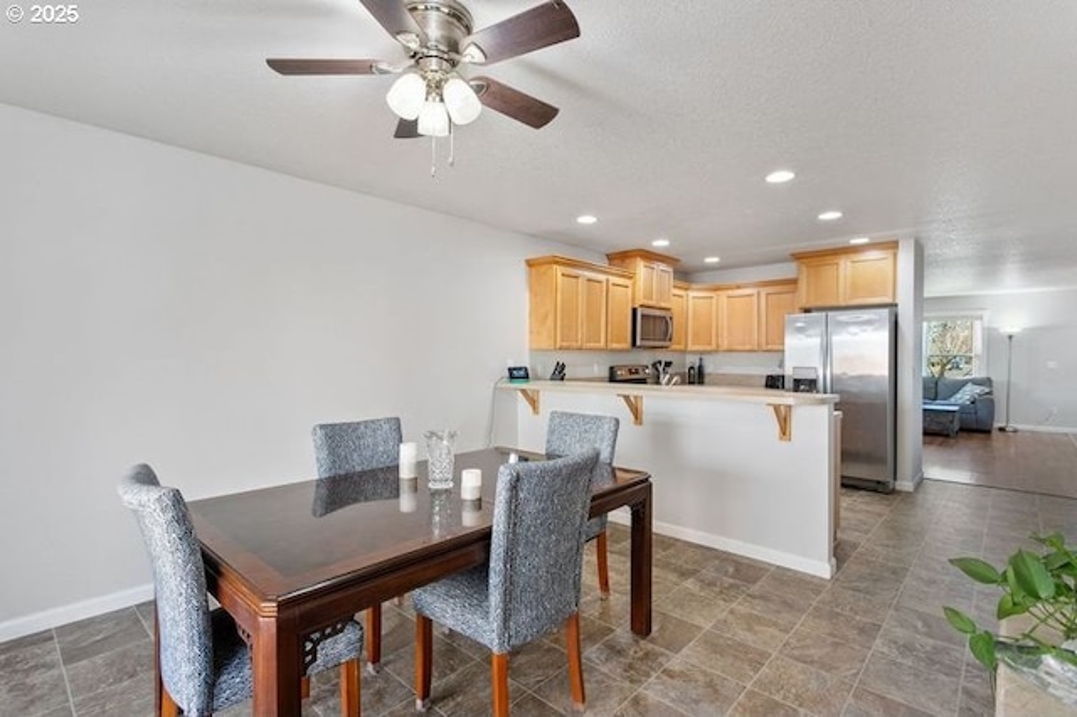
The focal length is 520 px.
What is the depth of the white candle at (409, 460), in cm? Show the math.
Endpoints: (409, 441), (407, 480)
Physical size ≈ 16.6 cm
Size in pixels = √((409 - 407)² + (480 - 441)²) = 39 px
Depth = focal length · physical size / size in pixels = 520 · 16.6 / 39 = 221.3 cm
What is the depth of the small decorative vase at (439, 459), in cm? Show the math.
Endpoints: (439, 430), (443, 490)
Physical size ≈ 24.9 cm
Size in pixels = √((443 - 439)² + (490 - 430)²) = 60 px
Depth = focal length · physical size / size in pixels = 520 · 24.9 / 60 = 215.8 cm
